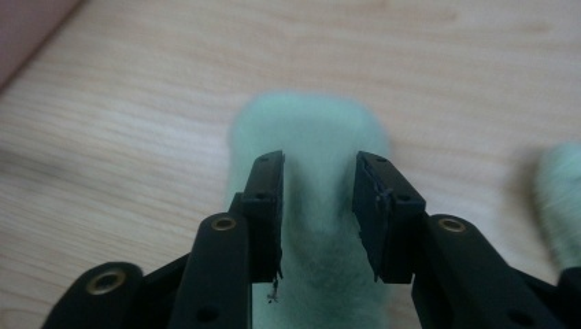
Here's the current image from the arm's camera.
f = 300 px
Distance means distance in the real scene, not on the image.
Calculate the distance from the point at (37, 226) to the point at (356, 305). Answer: 14.5cm.
Calculate the distance from the point at (300, 281) to the point at (384, 61). Answer: 13.2cm.
Calculate the distance from the point at (65, 26) to the point at (48, 74). Answer: 4.2cm.
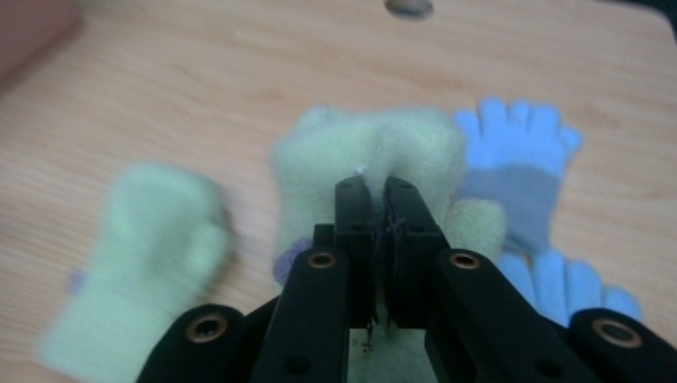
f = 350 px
Calculate the distance from the point at (112, 168) to the point at (615, 262). Answer: 31.9cm.
Calculate the distance from the point at (492, 195) to the point at (428, 82). Answer: 12.1cm.
Calculate the distance from the point at (280, 88) to the point at (363, 308). Answer: 23.4cm.
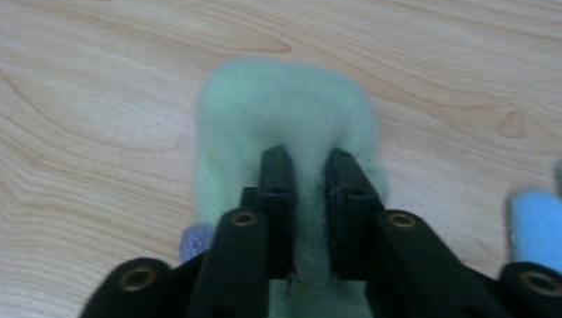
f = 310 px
Calculate the distance from the point at (110, 182) to the point at (62, 7). Answer: 10.1cm.
Calculate the distance from the point at (445, 40) to the point at (80, 49). Answer: 17.7cm.
Calculate the distance from the point at (535, 117) to the point at (226, 155). Answer: 13.7cm.
